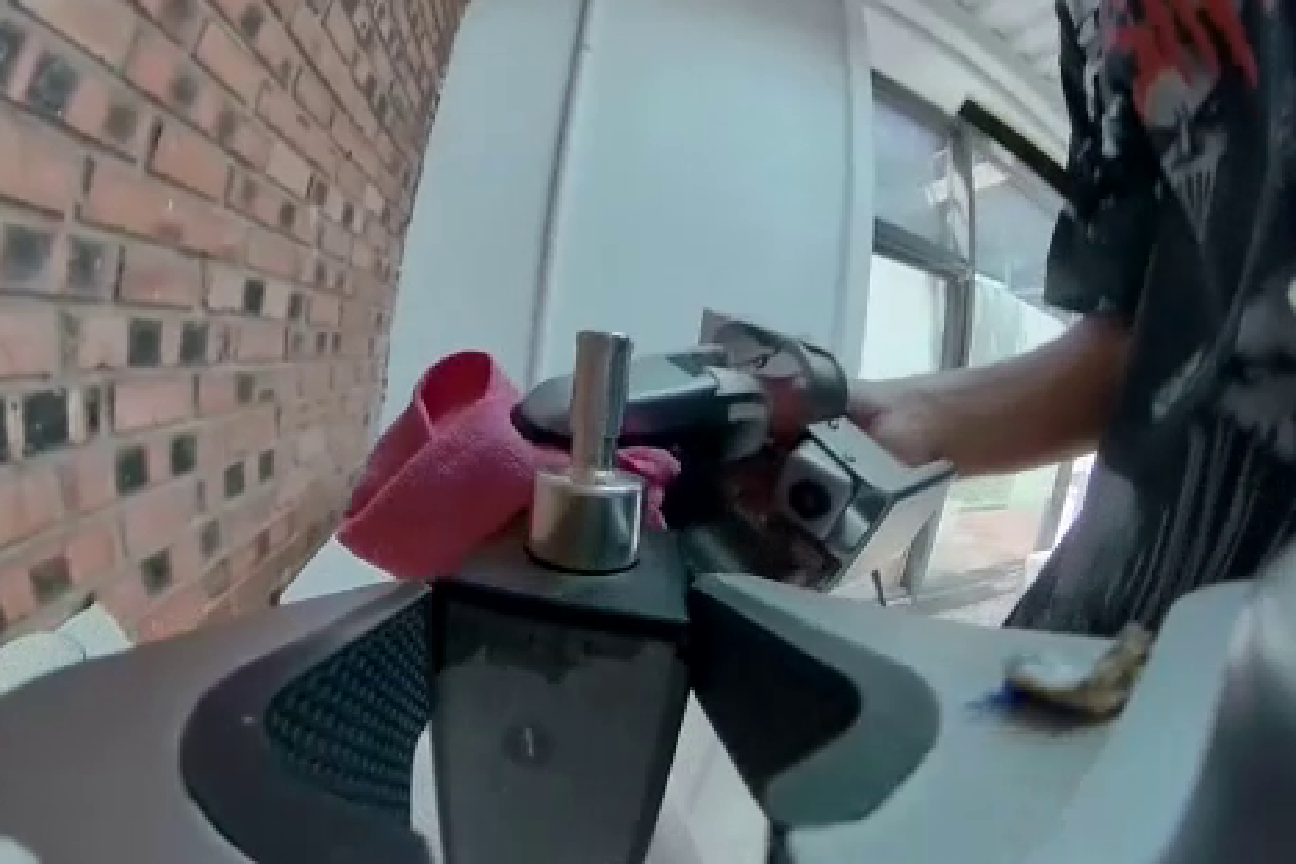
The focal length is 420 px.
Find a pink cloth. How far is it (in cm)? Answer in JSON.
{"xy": [450, 472], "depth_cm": 13.3}
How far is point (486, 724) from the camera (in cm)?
7.2
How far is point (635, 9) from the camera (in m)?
1.061
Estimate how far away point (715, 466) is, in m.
0.189
